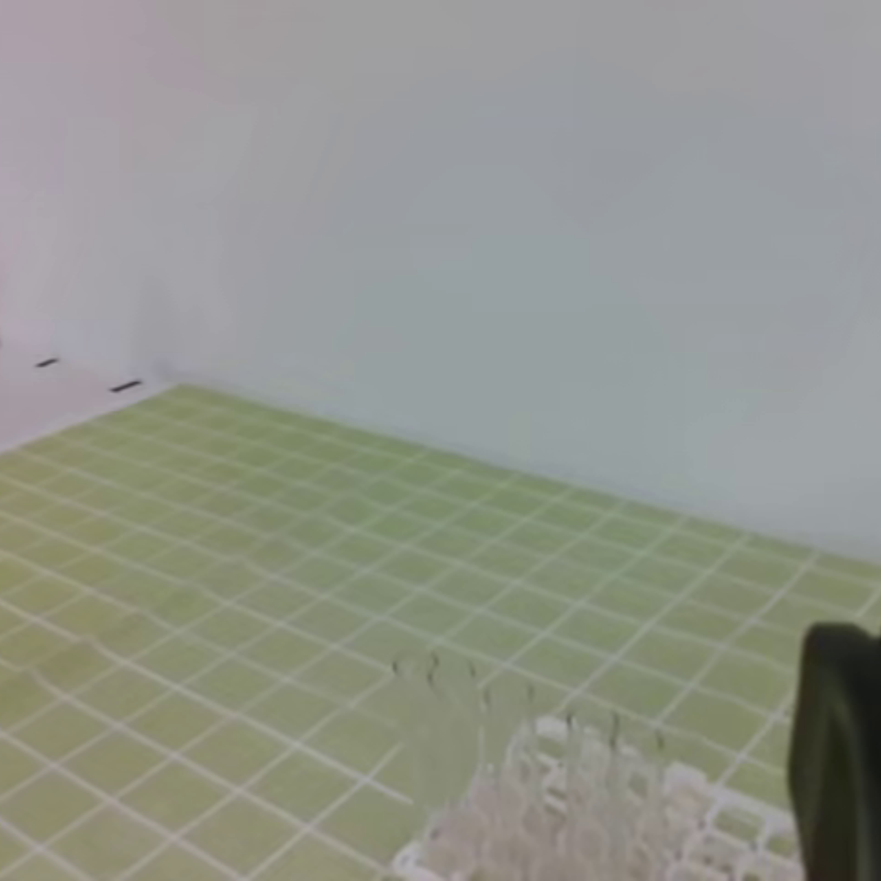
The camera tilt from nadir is 68 deg.
